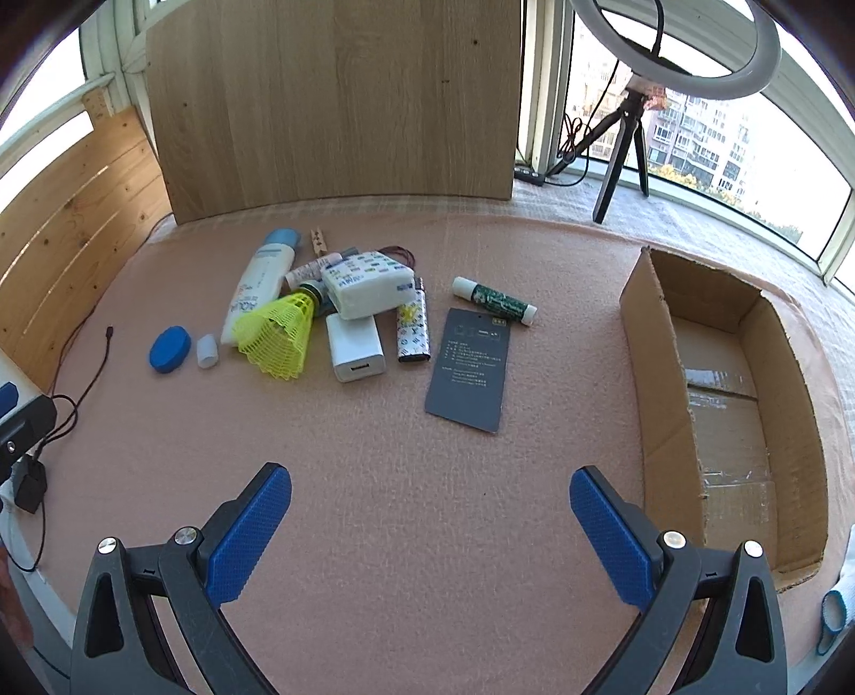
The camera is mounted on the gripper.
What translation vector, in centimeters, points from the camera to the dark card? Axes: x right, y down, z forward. (2.7, 1.0, 22.2)
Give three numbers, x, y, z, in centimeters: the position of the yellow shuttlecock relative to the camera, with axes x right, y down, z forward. (-10.6, -2.4, 20.5)
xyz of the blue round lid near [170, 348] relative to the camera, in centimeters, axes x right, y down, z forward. (-24.1, -2.0, 23.8)
